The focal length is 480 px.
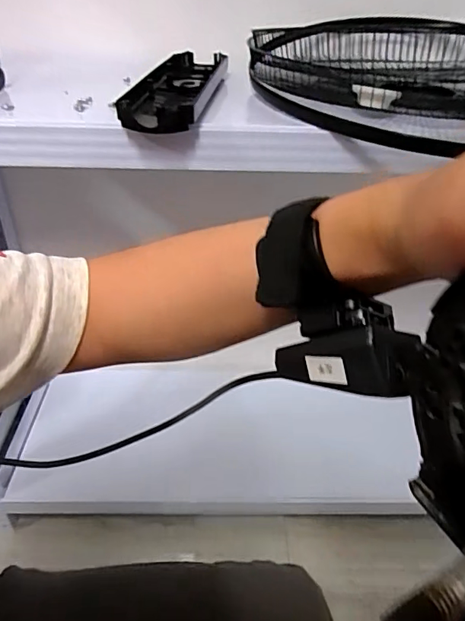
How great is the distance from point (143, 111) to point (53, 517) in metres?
0.952

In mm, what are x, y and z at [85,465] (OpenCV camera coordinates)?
(-320, 339, 1038)

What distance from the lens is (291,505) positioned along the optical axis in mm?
1048

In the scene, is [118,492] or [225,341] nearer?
[225,341]

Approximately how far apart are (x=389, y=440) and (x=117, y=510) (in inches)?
23.62

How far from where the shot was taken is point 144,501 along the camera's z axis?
102.8 cm

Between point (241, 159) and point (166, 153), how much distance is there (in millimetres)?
92

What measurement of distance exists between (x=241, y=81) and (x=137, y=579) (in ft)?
2.592

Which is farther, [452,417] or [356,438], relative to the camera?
[356,438]

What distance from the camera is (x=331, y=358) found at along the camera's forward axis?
0.218 metres

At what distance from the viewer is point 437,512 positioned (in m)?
0.173

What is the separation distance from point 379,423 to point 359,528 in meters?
0.267

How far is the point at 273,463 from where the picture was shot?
102.3 cm

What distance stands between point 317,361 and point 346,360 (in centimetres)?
1.9

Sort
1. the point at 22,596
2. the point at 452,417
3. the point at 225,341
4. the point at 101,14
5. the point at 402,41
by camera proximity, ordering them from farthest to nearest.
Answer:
the point at 101,14 → the point at 402,41 → the point at 22,596 → the point at 225,341 → the point at 452,417

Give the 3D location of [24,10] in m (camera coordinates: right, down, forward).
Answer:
(-0.521, -0.750, 1.192)

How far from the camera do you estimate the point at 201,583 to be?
49.2cm

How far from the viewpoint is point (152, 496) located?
102.8 cm

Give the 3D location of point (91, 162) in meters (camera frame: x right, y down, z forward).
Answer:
(-0.173, -0.180, 0.581)

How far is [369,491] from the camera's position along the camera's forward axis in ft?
3.325

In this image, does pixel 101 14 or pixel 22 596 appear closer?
pixel 22 596

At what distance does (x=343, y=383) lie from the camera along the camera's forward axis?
21.6 cm

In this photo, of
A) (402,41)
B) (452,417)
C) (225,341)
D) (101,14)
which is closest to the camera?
(452,417)
